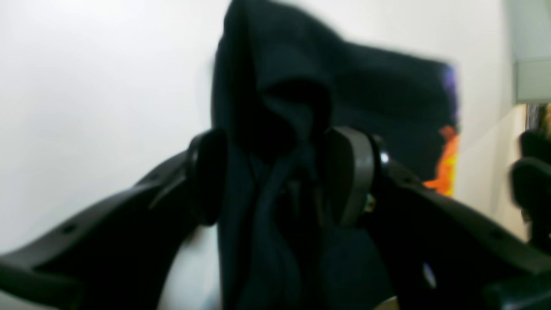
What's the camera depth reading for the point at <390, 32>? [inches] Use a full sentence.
The camera is separated from the point at <390, 32> by 9.2 in.

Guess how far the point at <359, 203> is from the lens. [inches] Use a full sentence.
From the viewpoint of this photo, the point at <359, 203> is 3.4 in away.

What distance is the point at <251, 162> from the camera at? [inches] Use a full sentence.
From the viewpoint of this photo, the point at <251, 162> is 5.2 in away.

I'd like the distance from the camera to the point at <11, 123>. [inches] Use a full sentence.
Measured from the camera, the point at <11, 123> is 3.6 in away.

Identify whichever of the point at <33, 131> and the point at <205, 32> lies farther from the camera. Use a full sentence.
Measured from the camera, the farther of the point at <33, 131> and the point at <205, 32> is the point at <205, 32>.

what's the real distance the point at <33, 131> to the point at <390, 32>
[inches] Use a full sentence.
A straight line from the point at <33, 131> to the point at <390, 32> would be 10.9 in long.

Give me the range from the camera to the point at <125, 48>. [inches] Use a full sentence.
The distance from the camera to the point at <125, 48> is 4.4 in.

